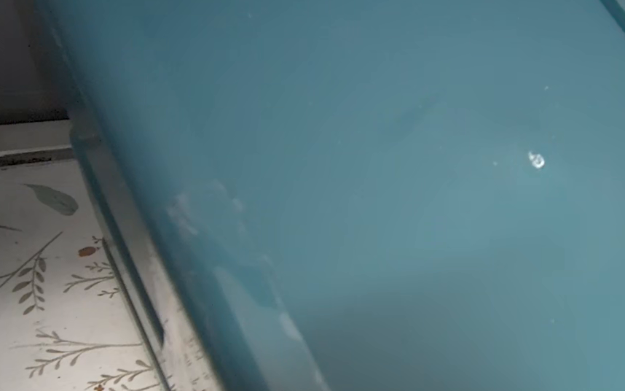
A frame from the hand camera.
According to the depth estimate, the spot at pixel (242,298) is 0.08 m from the camera.
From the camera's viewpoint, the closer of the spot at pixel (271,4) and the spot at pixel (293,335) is the spot at pixel (293,335).
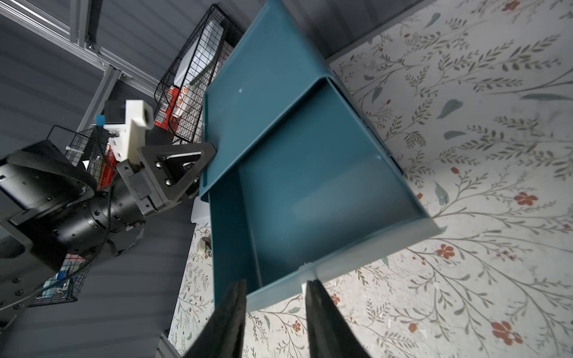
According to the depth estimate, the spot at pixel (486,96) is 0.26 m from the camera.
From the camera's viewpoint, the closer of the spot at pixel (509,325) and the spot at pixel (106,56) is the spot at pixel (509,325).
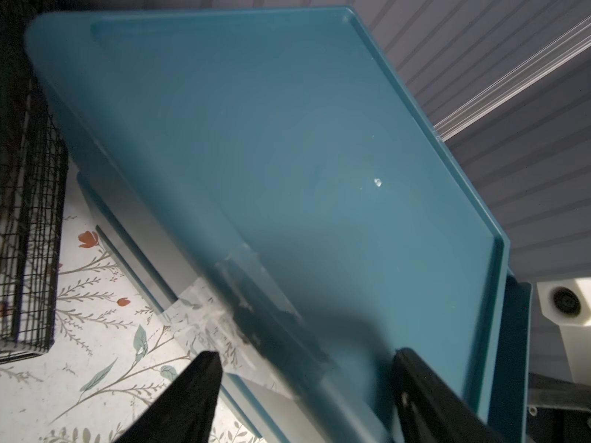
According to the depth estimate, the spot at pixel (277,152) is 0.10 m from the camera.
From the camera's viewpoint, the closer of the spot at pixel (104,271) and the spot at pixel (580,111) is the spot at pixel (104,271).
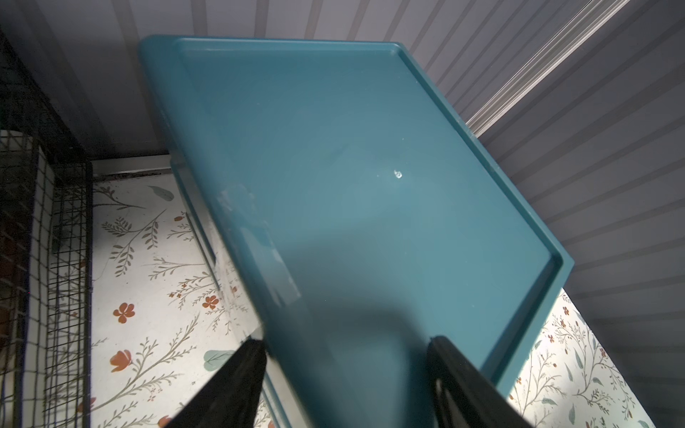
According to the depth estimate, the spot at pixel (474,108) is 0.58 m from the camera.
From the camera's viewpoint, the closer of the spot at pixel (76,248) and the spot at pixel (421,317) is the spot at pixel (421,317).
